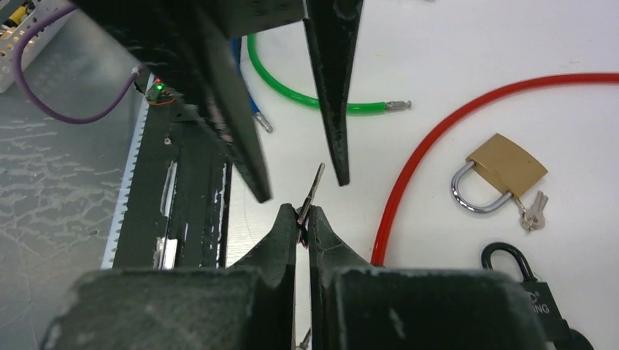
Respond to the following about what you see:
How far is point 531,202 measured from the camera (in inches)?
13.20

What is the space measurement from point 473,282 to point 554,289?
1.153 ft

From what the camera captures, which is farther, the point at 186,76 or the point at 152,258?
the point at 152,258

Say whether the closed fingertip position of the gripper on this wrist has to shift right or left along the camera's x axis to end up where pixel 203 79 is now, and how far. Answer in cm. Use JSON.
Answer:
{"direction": "left", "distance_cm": 3.3}

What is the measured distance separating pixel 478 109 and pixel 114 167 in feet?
1.513

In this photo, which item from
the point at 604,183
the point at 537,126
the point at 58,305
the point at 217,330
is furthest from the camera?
the point at 537,126

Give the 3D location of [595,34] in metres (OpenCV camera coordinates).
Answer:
(0.407, -0.200, 0.444)

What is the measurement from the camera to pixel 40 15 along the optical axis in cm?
49.2

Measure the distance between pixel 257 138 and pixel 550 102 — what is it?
1.381ft

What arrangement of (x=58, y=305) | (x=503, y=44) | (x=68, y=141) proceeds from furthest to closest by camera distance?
(x=503, y=44), (x=68, y=141), (x=58, y=305)

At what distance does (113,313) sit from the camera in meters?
0.032

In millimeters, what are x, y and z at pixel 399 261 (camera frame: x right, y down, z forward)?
(92, 86, 317)

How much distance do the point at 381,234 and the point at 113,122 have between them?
1.240 ft

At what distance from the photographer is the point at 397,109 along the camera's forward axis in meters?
0.405

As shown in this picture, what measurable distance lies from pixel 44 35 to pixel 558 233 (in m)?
0.758

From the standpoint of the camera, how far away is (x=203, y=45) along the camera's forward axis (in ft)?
0.332

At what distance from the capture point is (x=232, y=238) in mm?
341

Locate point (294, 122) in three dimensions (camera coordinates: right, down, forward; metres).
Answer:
(-0.017, -0.069, 0.407)

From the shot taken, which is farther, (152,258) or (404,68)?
(404,68)

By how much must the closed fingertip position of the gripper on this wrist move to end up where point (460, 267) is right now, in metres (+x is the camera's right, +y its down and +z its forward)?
(0.153, 0.074, 0.161)

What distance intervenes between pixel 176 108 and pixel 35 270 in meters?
0.240

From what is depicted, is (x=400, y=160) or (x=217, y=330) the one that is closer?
(x=217, y=330)

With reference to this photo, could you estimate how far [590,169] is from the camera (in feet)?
1.145

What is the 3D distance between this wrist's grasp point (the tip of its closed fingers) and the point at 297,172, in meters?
0.224

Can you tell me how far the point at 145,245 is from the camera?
339 millimetres

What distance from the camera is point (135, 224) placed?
0.352m

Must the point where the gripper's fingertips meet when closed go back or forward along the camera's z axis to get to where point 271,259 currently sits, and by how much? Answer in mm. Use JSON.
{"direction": "back", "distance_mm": 66}
